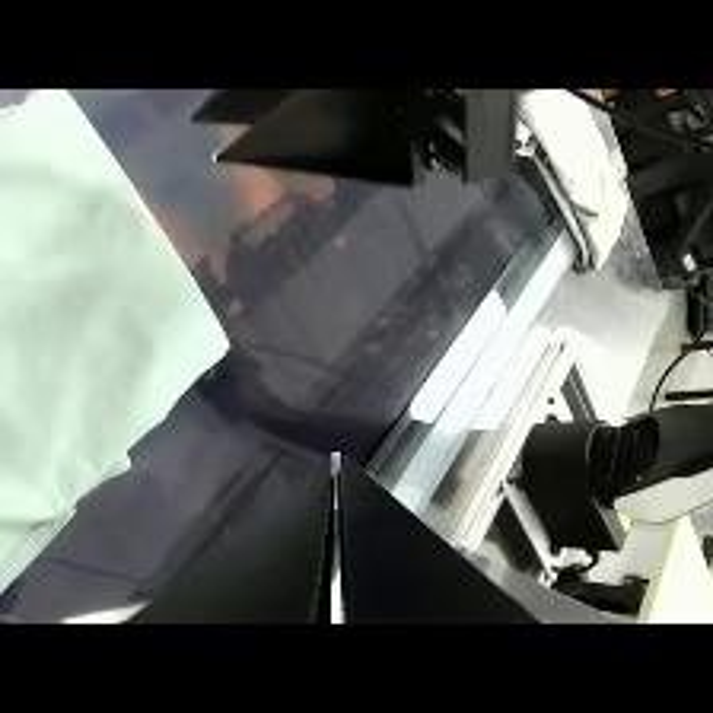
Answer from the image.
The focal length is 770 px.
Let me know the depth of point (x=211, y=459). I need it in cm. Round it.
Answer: approximately 53 centimeters
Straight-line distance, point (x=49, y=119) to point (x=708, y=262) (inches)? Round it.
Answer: approximately 70 inches
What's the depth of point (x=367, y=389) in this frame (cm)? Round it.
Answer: approximately 66 centimeters
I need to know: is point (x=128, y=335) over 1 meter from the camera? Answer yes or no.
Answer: no
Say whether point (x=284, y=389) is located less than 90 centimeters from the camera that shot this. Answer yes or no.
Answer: yes
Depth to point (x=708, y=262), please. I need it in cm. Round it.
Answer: approximately 187 centimeters
